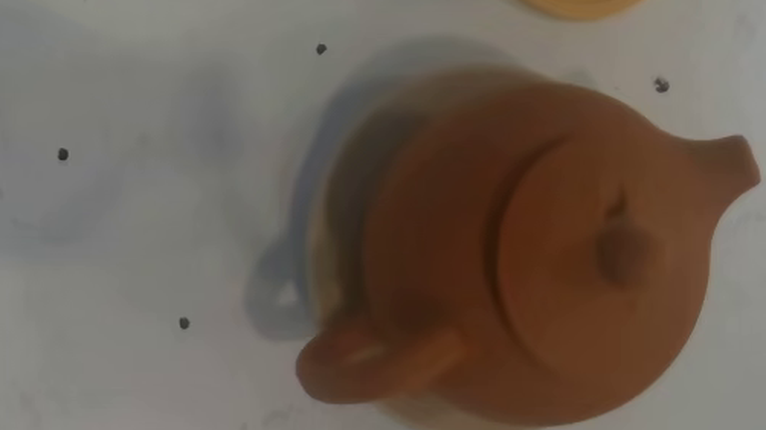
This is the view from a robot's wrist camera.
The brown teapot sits 21.2 centimetres from the camera.
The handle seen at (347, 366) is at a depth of 22.5 centimetres.
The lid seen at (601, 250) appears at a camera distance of 21.2 centimetres.
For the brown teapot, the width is 8.5 centimetres.
